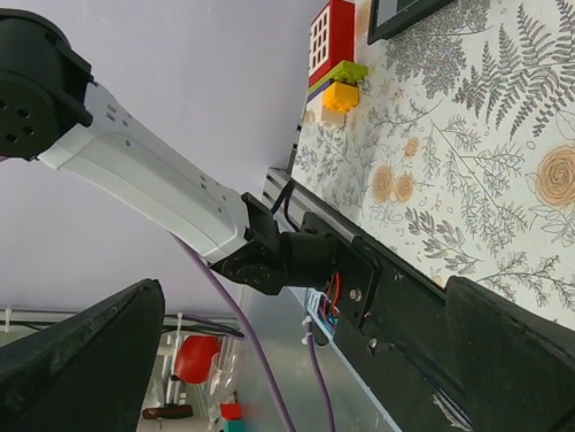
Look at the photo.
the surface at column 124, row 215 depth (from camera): 0.804m
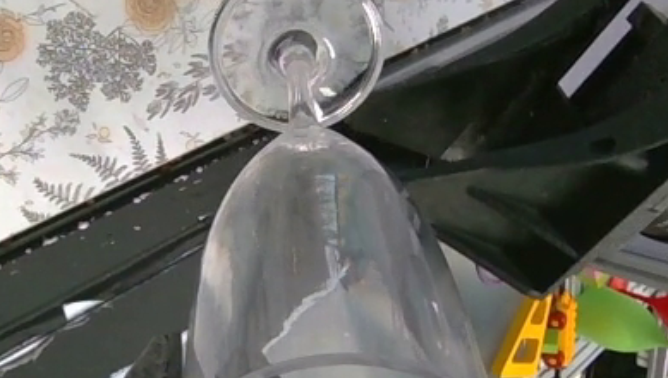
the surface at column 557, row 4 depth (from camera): 0.331m
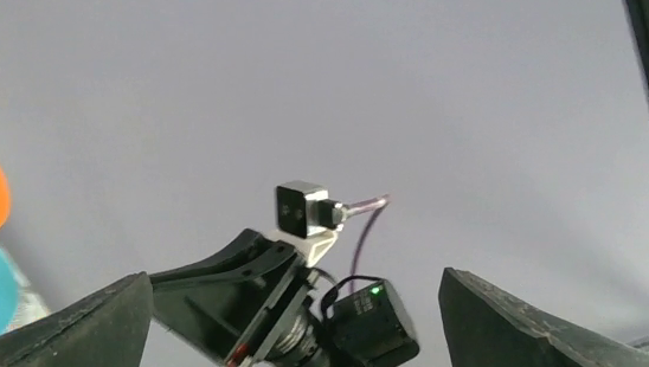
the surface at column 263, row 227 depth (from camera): 0.774m
